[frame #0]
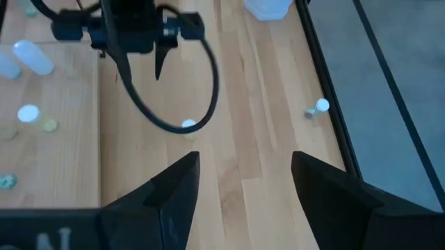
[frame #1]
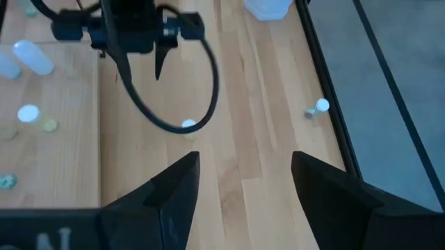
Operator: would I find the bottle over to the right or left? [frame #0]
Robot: left
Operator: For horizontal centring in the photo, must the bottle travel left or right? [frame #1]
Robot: right
